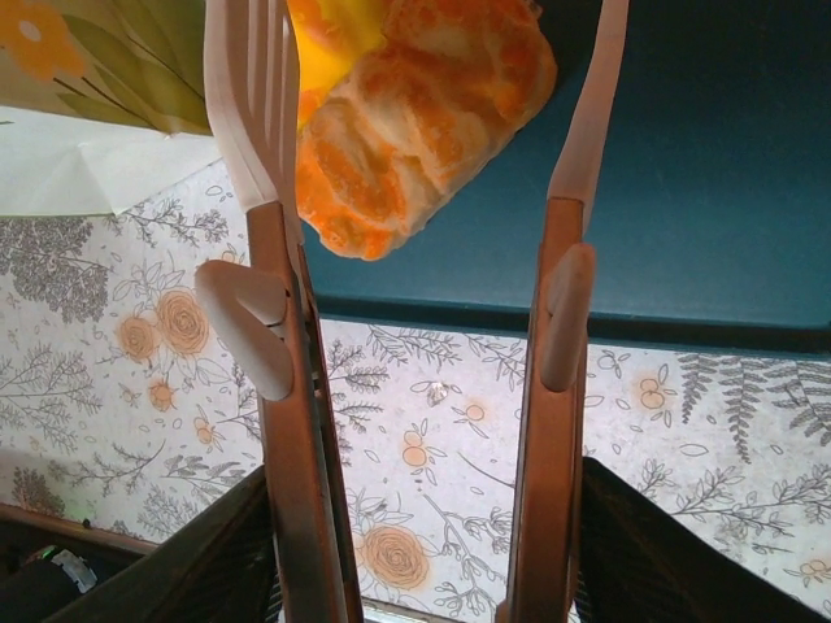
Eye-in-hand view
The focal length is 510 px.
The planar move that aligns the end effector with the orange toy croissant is 3 mm to the left and 52 mm up.
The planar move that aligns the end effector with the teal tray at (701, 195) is 101 mm to the right and 29 mm up.
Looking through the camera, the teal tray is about 183 mm away.
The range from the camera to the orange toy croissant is 167 mm.
